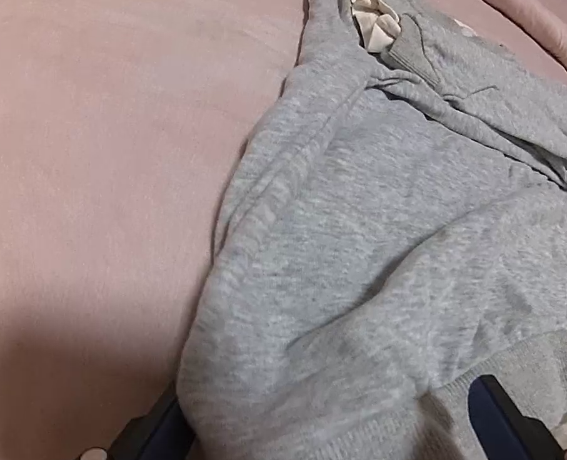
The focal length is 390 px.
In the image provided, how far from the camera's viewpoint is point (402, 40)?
243 millimetres

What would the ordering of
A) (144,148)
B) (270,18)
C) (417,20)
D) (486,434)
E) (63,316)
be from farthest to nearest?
(417,20) > (270,18) > (144,148) > (63,316) > (486,434)

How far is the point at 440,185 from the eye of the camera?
0.621 feet

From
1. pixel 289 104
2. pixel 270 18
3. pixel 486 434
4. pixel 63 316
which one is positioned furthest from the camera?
pixel 270 18

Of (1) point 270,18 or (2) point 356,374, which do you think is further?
(1) point 270,18

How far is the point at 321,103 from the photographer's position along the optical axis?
0.611 ft

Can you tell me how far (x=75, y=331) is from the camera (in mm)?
103

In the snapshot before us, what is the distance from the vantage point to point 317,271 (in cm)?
14.1

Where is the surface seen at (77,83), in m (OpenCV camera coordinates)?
(-0.094, -0.068, 0.147)

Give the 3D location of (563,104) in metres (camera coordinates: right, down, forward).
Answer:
(0.275, -0.140, 0.301)

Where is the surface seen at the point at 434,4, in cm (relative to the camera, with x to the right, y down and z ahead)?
(17.0, -28.5, 38.7)

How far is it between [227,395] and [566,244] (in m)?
0.23

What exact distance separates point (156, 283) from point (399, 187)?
0.12 meters

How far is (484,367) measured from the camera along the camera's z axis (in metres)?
0.13

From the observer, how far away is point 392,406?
103 mm

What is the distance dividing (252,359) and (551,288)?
0.17 metres

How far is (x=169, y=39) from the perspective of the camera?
0.597 ft

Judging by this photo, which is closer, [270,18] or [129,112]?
[129,112]

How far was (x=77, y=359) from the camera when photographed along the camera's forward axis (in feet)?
0.33

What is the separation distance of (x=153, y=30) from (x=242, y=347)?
0.563 feet

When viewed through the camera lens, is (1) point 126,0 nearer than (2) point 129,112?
No

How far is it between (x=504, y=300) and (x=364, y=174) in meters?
0.09

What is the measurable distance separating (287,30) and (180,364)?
8.09 inches
